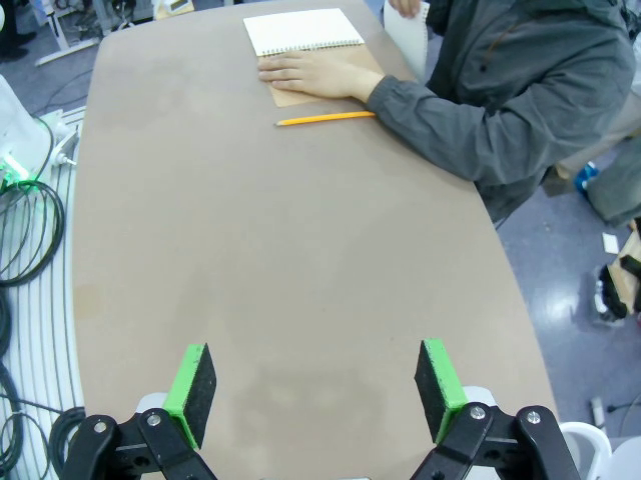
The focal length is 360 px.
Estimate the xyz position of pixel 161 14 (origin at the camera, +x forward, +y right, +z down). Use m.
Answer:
(1.426, -0.793, -1.182)

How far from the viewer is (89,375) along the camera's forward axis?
14.30 inches

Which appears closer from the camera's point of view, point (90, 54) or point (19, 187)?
point (19, 187)

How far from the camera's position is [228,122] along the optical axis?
1.702 feet

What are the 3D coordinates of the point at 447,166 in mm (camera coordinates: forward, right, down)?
(511, 189, -125)

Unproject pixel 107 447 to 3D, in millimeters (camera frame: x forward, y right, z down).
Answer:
(74, -56, 52)

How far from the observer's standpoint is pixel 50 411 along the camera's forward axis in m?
0.452

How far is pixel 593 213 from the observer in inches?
65.36

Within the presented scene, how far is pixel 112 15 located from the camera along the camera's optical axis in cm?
163.0

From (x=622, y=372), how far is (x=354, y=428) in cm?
185.5

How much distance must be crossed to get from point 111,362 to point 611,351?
2.034m

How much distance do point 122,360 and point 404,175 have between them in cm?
45.1

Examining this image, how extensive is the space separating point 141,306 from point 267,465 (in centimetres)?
23.9

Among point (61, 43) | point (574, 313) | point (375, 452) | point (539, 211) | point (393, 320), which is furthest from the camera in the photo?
point (61, 43)

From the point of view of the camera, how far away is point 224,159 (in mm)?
492

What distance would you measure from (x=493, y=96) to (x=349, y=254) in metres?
0.357

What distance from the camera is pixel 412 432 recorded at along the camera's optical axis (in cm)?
38.0

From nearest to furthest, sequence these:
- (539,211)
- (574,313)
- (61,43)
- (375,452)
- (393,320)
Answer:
(375,452), (393,320), (574,313), (539,211), (61,43)

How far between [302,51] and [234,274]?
392 millimetres

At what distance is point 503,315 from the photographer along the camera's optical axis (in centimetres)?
44.6

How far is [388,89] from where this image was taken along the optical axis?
494 millimetres

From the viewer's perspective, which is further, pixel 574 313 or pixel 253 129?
pixel 574 313

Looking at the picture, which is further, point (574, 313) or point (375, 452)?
point (574, 313)
